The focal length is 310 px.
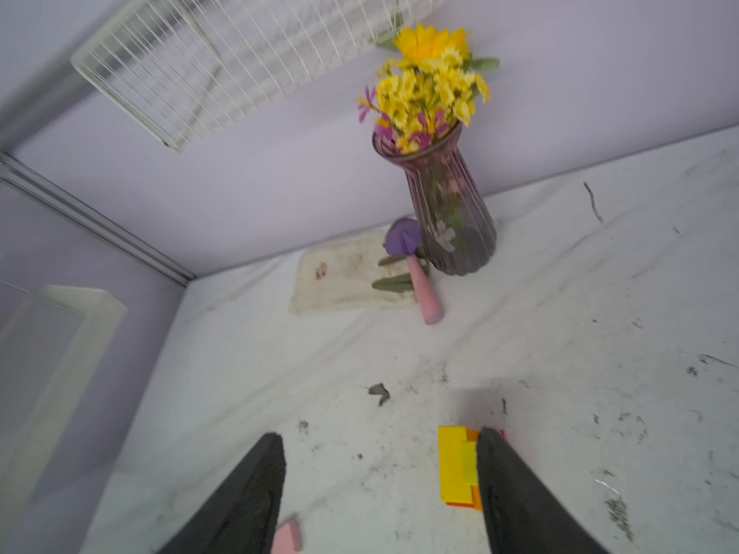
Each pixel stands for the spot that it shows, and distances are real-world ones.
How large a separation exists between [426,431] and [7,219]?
29.45 inches

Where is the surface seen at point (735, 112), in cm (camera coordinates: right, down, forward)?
(46.0, -19.3, 37.4)

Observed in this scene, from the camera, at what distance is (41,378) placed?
53.1cm

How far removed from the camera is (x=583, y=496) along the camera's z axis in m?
0.285

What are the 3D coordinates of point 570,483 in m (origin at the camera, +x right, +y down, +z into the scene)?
(0.188, 0.180, 0.293)

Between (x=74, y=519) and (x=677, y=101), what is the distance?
3.528 ft

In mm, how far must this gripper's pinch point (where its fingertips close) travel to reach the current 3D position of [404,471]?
313

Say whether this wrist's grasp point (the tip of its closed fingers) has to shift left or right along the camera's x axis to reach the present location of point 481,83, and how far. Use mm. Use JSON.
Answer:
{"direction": "right", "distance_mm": 89}

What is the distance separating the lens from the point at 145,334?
0.703m

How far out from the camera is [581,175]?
1.417 feet

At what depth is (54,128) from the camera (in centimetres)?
49.3

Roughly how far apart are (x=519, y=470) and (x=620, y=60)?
46.3cm

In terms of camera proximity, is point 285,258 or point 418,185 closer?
point 418,185

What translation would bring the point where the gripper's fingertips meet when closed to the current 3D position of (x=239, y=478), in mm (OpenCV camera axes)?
(-32, -3, -20)

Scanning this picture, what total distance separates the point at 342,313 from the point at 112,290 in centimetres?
51.4

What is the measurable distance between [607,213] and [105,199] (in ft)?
2.774

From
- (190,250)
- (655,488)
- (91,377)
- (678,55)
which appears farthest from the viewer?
(190,250)

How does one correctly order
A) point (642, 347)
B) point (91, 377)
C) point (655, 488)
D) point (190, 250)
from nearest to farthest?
point (655, 488), point (642, 347), point (91, 377), point (190, 250)

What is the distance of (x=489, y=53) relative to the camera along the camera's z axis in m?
0.351

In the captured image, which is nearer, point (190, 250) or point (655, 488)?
point (655, 488)

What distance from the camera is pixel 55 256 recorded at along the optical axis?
1.934 ft

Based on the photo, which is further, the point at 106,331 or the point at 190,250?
the point at 190,250

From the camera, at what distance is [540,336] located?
36.2 centimetres

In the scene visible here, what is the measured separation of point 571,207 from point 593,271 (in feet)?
0.315

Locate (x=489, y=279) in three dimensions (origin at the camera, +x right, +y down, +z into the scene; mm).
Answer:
(164, 2, 422)

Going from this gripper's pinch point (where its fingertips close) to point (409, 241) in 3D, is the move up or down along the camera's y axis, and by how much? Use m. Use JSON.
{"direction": "up", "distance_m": 0.100}

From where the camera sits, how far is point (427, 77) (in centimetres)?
25.9
